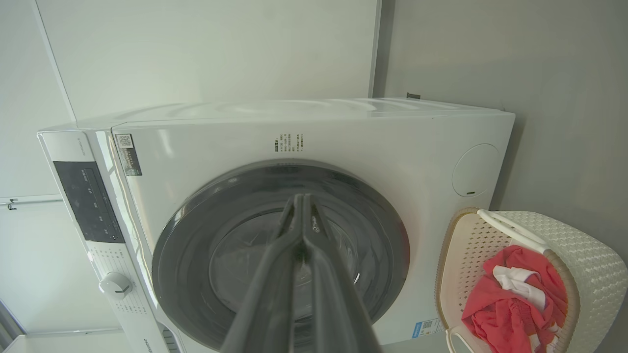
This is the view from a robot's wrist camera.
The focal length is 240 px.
I'd like the distance from the camera to the surface at 453,315. (Unit: m) Just the number.
0.524
So how much further back is the surface at 246,115 than the surface at 175,151, then (m)? Just the number.
0.059
How far is the surface at 187,129 from the surface at 232,254 (m)? Just the number.
0.249
